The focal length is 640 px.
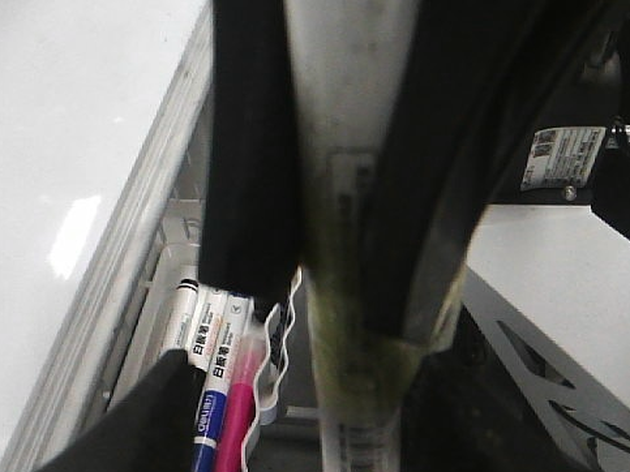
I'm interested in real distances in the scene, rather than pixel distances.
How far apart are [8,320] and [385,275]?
0.178m

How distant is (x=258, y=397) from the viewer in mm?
392

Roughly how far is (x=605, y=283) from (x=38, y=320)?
0.317 m

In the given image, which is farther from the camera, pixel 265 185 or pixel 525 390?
pixel 525 390

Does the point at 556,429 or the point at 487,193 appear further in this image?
the point at 556,429

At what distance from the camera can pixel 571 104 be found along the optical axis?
0.354 m

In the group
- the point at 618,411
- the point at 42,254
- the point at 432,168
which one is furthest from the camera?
the point at 618,411

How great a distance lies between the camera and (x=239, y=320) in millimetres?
424

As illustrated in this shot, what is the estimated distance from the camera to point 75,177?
26.3 cm

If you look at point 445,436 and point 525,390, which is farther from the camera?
point 525,390

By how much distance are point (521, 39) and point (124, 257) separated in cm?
21.1

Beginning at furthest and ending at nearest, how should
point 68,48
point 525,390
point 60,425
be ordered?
point 525,390
point 68,48
point 60,425

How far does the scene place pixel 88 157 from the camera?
0.272 meters

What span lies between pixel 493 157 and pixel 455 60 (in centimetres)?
1.7

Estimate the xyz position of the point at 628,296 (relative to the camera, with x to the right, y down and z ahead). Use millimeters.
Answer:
(186, 36, 390)

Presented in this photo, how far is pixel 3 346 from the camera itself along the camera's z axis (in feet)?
0.703

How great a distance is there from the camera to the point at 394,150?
0.259ft

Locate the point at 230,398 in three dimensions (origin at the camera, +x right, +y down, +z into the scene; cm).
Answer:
(-5.1, 9.7, 38.9)

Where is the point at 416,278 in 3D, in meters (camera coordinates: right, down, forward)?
(0.013, 0.005, 0.084)

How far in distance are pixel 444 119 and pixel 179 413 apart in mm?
62

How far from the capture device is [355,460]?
12.0 centimetres

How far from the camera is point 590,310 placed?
15.29 inches
